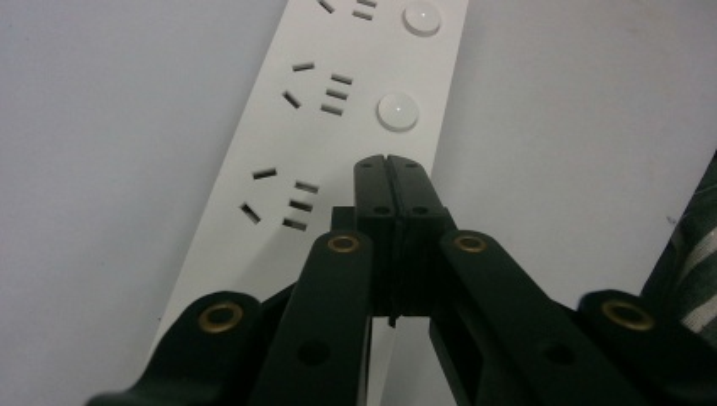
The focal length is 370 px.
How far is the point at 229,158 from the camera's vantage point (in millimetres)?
121

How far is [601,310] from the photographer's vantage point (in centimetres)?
6.1

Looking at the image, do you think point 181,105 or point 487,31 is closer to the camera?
point 181,105

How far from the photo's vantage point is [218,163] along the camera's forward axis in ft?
0.498

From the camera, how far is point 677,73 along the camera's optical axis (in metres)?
0.188

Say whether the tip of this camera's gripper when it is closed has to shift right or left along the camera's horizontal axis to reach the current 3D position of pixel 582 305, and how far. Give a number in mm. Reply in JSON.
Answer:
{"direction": "right", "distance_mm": 28}

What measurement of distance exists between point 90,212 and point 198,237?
0.062m

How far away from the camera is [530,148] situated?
168 mm

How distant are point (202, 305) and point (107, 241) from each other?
10.3 cm

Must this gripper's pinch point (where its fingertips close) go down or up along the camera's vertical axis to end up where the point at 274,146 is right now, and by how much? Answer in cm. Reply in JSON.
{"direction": "up", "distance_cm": 2.1}

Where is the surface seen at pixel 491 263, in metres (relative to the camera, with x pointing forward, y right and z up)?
(0.070, 0.025, -0.011)

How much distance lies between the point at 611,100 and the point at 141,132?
218 mm

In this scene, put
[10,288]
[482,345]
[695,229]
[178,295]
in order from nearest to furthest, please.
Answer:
[482,345]
[178,295]
[10,288]
[695,229]

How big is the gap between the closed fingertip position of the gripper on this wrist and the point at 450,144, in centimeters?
6.8

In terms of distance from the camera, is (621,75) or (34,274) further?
(621,75)

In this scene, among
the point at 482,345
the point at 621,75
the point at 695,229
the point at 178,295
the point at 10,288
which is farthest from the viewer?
the point at 621,75

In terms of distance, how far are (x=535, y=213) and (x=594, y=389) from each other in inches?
4.94

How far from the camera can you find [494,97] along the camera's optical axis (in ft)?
0.569

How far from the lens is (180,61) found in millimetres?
162

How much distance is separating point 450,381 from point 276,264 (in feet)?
0.202

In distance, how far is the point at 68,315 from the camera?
0.431 ft

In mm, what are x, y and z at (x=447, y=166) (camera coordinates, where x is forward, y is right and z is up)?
(162, 39, 16)

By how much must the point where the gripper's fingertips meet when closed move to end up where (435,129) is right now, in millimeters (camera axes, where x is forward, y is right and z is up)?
(20, 18, 28)

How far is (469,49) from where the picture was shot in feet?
0.588

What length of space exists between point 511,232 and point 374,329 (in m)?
0.083

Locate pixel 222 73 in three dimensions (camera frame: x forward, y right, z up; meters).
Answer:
(0.162, -0.061, 0.058)

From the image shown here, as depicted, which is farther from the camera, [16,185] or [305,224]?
[16,185]
